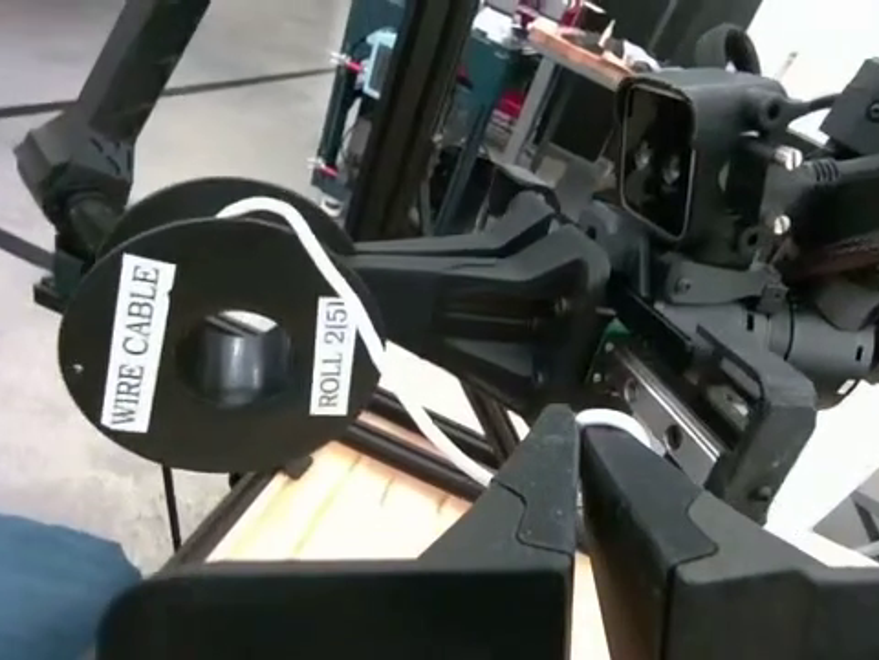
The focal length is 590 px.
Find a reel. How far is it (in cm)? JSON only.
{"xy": [220, 374], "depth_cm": 14.5}
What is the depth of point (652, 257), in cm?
18.1
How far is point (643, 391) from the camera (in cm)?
15.6
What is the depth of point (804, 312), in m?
0.209
